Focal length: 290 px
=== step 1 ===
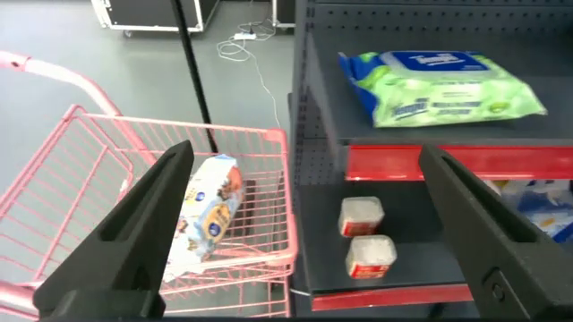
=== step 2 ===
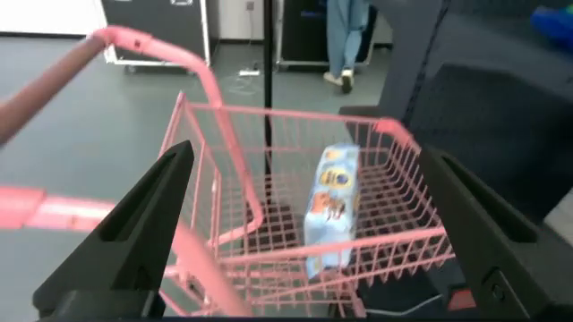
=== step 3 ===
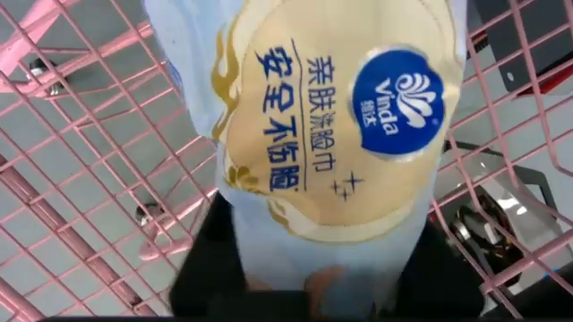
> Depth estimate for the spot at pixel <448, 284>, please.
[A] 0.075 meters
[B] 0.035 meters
A
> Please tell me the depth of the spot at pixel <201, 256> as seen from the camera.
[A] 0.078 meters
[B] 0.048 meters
A
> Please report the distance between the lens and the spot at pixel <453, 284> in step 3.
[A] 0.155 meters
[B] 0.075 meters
B
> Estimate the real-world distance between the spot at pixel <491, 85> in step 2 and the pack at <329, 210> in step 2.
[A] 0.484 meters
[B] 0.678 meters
A
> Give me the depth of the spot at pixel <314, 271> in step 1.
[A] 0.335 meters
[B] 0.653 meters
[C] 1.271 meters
B
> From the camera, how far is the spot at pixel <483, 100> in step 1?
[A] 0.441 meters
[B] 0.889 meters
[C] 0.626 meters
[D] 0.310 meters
D
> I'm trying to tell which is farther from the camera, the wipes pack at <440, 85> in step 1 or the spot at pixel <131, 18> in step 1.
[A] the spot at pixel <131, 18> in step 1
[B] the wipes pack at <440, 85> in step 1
A
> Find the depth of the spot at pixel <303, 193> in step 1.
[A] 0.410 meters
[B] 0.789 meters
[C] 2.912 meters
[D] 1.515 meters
B
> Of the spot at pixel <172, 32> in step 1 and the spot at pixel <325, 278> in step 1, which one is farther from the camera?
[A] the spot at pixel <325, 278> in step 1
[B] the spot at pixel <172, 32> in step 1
B
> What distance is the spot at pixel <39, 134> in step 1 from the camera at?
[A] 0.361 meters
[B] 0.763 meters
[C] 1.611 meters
C
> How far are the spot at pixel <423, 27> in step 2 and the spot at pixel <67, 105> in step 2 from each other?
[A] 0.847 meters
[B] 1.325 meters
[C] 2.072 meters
C
